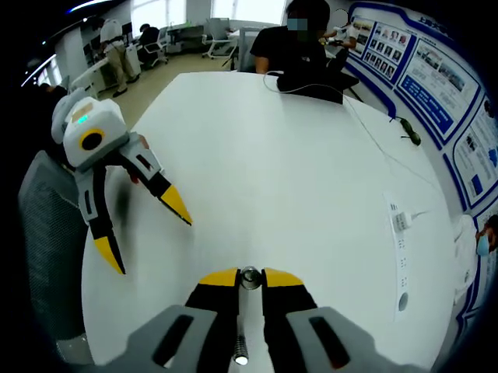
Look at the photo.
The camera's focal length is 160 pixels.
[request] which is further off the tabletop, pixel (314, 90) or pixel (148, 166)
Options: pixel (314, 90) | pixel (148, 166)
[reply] pixel (148, 166)
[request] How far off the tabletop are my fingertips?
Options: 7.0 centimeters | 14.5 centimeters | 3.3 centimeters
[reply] 7.0 centimeters
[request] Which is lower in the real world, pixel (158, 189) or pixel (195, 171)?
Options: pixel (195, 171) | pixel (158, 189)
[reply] pixel (195, 171)
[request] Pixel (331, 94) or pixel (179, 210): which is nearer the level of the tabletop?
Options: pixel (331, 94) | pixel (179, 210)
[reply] pixel (331, 94)
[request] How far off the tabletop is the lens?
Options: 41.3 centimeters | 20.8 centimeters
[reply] 20.8 centimeters
